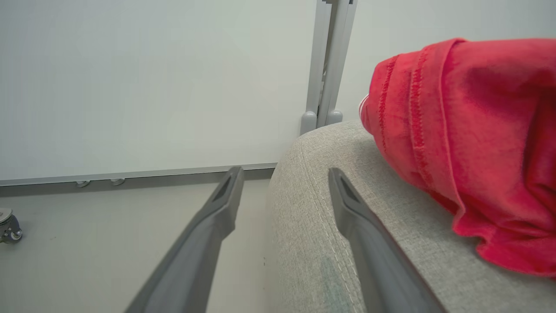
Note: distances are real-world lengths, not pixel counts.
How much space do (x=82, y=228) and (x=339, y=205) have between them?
2.118 ft

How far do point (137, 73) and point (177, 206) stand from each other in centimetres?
32.5

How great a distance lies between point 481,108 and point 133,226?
624mm

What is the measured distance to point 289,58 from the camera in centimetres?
44.3

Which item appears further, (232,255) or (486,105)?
(232,255)

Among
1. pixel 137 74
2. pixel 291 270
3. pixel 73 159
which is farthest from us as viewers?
pixel 73 159

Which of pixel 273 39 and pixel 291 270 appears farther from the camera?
pixel 273 39

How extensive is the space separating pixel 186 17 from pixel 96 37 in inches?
6.75

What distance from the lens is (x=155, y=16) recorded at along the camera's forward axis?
37.1cm

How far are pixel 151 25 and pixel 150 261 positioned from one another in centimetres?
45.8

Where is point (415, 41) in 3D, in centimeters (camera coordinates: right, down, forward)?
(30.0, -24.5, 45.1)

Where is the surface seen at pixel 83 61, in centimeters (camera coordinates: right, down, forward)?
(-37.1, -17.9, 39.2)

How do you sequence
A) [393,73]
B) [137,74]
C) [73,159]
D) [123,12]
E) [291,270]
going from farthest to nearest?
[73,159] → [137,74] → [123,12] → [291,270] → [393,73]

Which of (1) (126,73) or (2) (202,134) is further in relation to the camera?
(2) (202,134)

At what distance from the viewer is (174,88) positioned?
44.5 centimetres

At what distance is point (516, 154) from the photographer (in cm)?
9.8

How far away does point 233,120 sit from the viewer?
0.504m

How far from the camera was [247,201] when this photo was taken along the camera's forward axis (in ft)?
1.878

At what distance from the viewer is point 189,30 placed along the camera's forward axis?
0.392 metres

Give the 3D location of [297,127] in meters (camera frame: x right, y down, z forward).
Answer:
(0.051, -0.070, 0.535)

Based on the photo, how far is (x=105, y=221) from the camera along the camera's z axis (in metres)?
0.504

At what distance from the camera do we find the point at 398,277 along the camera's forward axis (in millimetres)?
58

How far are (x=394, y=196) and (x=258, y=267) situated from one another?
0.354 meters
